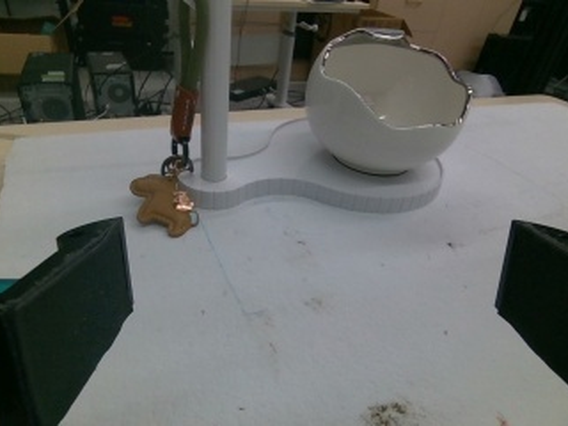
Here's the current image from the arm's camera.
What's the white egg-shaped bowl seen at (389, 94)'s width in millimetres? A rough figure will do.
Answer: 124 millimetres
distance from camera to the white post seen at (215, 73) in millimetres? A rough figure will do.
Answer: 256 millimetres
Find the distance between the white post seen at (215, 73) and the white egg-shaped bowl seen at (389, 94). Answer in millimetres. A rough figure will do.
Answer: 197 millimetres
